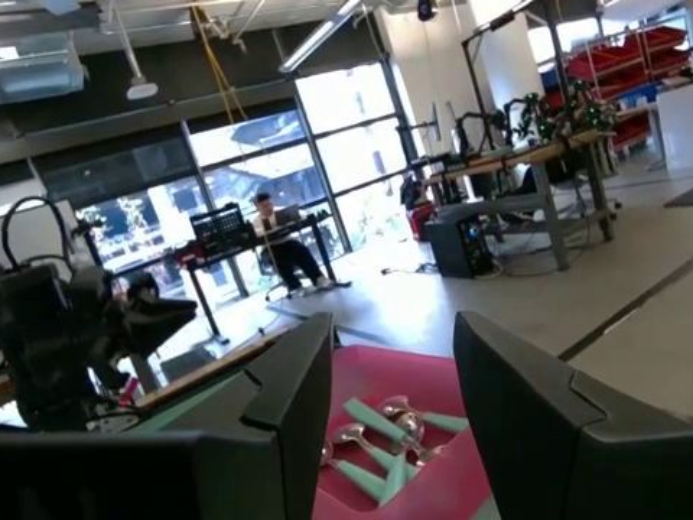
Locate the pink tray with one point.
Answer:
(436, 436)

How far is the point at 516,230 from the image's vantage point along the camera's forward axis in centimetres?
365.3

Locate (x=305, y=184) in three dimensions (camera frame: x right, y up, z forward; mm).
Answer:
(-446, 829, 5161)

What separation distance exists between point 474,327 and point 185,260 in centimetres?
433.3

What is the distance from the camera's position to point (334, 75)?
17.261 feet

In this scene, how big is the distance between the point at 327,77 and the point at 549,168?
9.262 feet

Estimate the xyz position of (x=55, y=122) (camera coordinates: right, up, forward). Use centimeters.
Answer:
(-254.4, 120.7, 414.5)

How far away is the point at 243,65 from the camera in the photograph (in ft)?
15.996

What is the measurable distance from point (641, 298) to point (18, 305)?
8.909 feet

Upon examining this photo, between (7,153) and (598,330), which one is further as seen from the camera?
(7,153)

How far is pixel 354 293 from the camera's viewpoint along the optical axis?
4129 millimetres

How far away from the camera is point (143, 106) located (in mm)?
4461

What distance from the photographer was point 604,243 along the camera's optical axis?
3.427 metres

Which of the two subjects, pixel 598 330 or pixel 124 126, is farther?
pixel 124 126

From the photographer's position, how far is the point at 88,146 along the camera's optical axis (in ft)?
14.111

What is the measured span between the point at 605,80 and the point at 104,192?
4.789m

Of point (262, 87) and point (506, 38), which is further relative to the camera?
point (262, 87)

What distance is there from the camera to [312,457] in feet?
0.265
